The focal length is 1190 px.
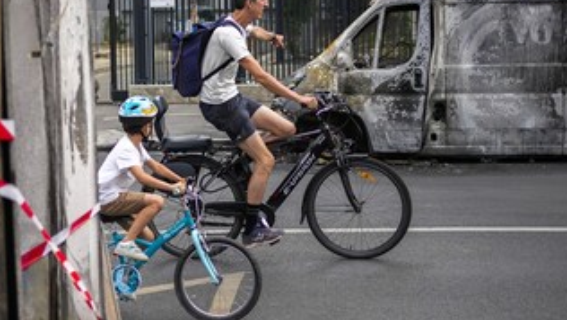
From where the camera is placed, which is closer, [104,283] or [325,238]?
[104,283]

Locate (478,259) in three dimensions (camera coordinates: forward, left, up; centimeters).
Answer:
(857, -137, -70)

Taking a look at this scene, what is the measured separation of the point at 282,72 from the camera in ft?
68.3

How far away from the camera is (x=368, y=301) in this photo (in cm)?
744

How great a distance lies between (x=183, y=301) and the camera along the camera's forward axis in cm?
699

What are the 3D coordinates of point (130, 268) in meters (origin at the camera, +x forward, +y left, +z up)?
(7.04, 0.91, -0.64)

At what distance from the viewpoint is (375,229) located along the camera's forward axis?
28.1 feet

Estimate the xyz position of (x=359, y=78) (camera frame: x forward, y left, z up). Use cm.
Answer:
(1396, -88, 95)

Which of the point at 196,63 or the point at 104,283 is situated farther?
the point at 196,63

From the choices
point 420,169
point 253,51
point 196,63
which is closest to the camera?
point 196,63

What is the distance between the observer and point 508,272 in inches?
322

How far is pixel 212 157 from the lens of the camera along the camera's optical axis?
861 cm

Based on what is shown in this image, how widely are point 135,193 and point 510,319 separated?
2302 mm

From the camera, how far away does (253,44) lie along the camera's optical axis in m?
21.3

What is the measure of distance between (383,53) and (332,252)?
18.8 ft

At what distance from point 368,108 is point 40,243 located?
10110 mm

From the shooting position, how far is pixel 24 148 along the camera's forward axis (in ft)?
13.2

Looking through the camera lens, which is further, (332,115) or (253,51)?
(253,51)

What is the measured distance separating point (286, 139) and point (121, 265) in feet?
5.97

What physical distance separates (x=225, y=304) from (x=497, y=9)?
25.4ft

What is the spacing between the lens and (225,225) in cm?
789

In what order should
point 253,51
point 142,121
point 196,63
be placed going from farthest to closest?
1. point 253,51
2. point 196,63
3. point 142,121

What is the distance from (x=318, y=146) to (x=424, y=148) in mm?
5716
